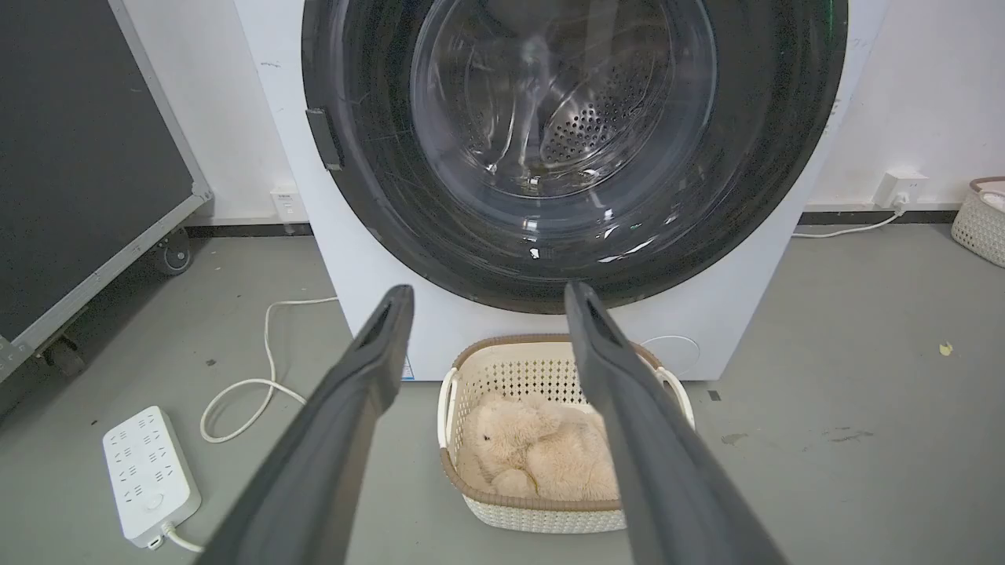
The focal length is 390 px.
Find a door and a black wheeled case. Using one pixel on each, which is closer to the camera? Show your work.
Door: at (377, 180), depth ≈ 41.9 cm
Black wheeled case: at (78, 157), depth ≈ 74.3 cm
Compare the depths: 41.9 < 74.3
Closer: door
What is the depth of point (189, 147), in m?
1.022
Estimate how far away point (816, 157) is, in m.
0.406
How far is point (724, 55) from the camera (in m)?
0.334
